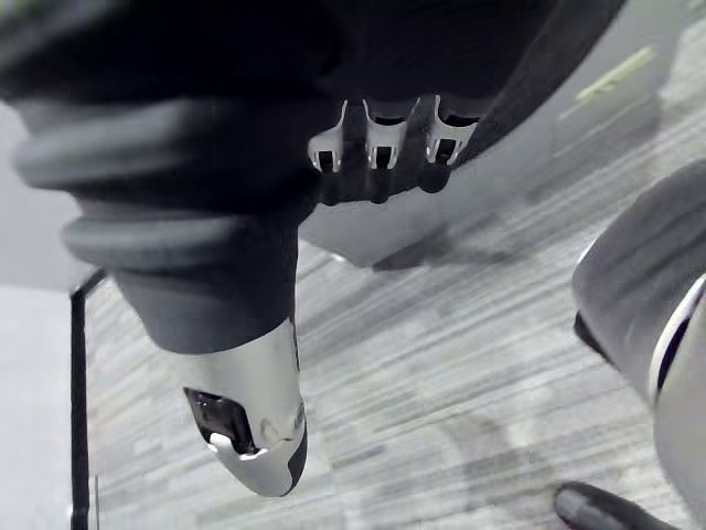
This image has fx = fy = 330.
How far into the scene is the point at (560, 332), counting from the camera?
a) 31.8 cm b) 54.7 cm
b

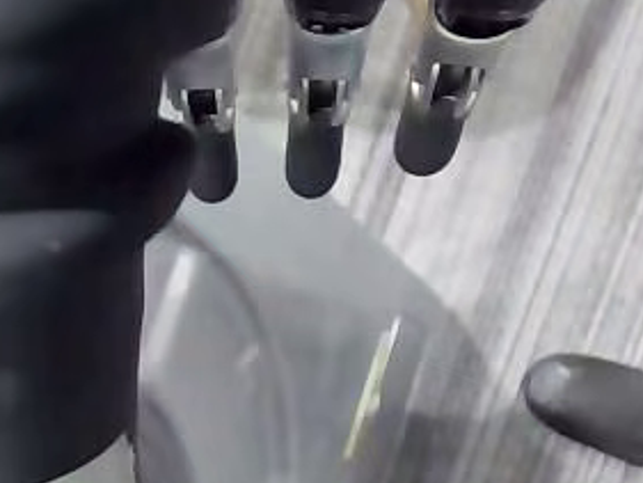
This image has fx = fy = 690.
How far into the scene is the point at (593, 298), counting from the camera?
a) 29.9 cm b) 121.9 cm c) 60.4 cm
c

